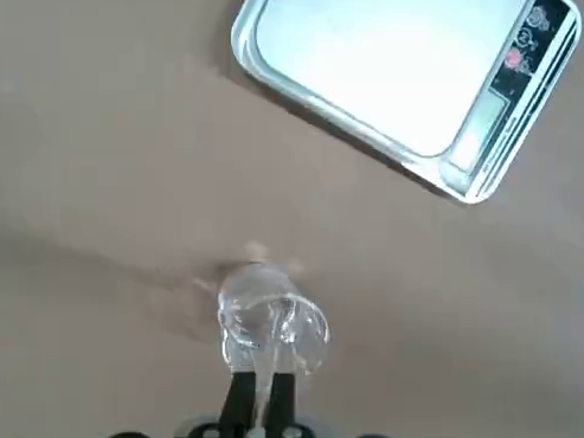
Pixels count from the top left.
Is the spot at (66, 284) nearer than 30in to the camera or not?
yes
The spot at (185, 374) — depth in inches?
~12.3in
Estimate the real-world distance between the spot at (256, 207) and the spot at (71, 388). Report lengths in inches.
~6.7in
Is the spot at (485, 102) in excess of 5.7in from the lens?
yes
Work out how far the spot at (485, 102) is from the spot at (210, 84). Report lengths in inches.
~7.0in
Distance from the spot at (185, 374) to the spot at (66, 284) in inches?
~3.9in
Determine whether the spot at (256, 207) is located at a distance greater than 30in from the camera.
no
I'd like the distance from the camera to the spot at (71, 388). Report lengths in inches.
~11.6in
